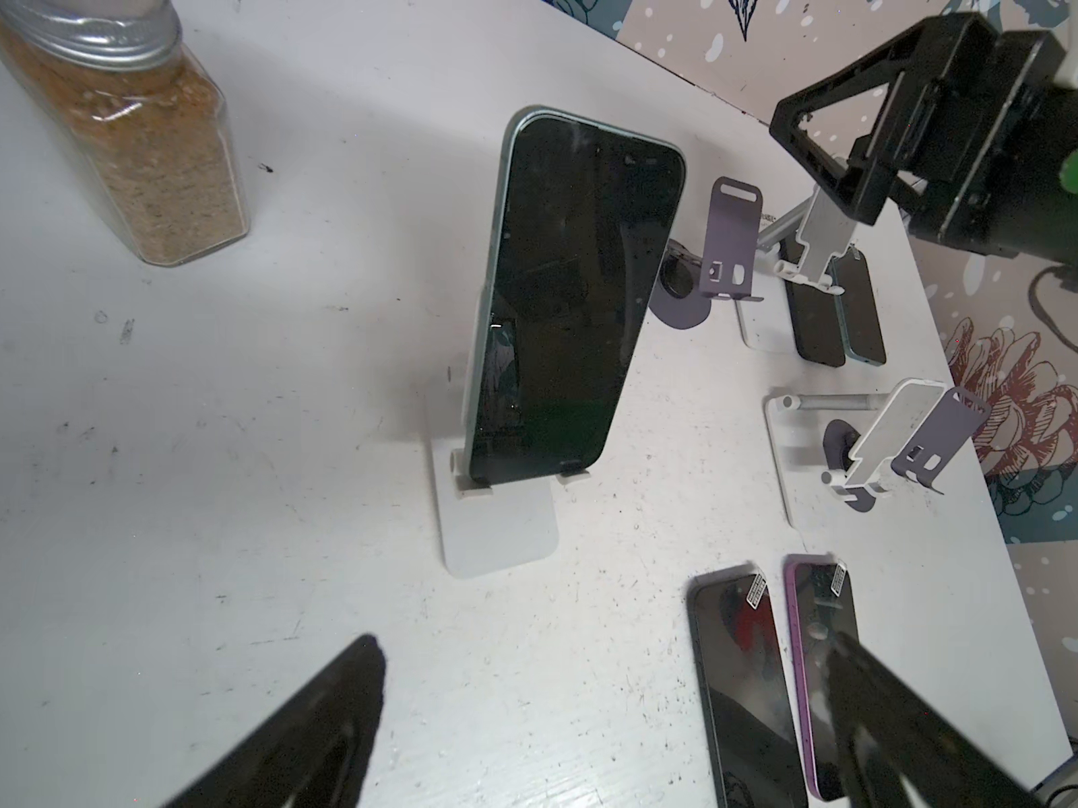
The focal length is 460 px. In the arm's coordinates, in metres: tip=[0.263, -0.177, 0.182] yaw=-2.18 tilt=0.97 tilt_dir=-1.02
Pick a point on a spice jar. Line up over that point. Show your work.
Spice jar: at (102, 62)
Where the gripper would land: (426, 621)
Error right in the image: about -0.140 m
Error up in the image: about 0.156 m
Image right, in the arm's axes = (cos(yaw), sin(yaw)) = (cos(-2.18), sin(-2.18)) = (-0.572, -0.820)
Image up, in the arm's axes = (-sin(yaw), cos(yaw)) = (0.820, -0.572)
Move = error right * image right + error up * image up = -0.140 * (-0.572, -0.820) + 0.156 * (0.820, -0.572) = (0.208, 0.026) m
Goal = tip + move = (0.263, -0.177) + (0.208, 0.026) = (0.471, -0.151) m
Distance to move = sqrt(0.208^2 + 0.026^2) = 0.210 m
Lined up before the move (within 0.02 m)? 0.210 >= 0.02, so no
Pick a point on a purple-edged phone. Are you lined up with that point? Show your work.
Purple-edged phone: at (820, 598)
Where the gripper would land: (426, 621)
Error right in the image: about 0.299 m
Error up in the image: about 0.008 m
Image right, in the arm's axes = (cos(yaw), sin(yaw)) = (cos(-2.18), sin(-2.18)) = (-0.572, -0.820)
Image up, in the arm's axes = (-sin(yaw), cos(yaw)) = (0.820, -0.572)
Move = error right * image right + error up * image up = 0.299 * (-0.572, -0.820) + 0.008 * (0.820, -0.572) = (-0.164, -0.250) m
Goal = tip + move = (0.263, -0.177) + (-0.164, -0.250) = (0.099, -0.427) m
Distance to move = sqrt((-0.164)^2 + (-0.250)^2) = 0.299 m
Lined up (within 0.02 m)? 0.299 >= 0.02, so no
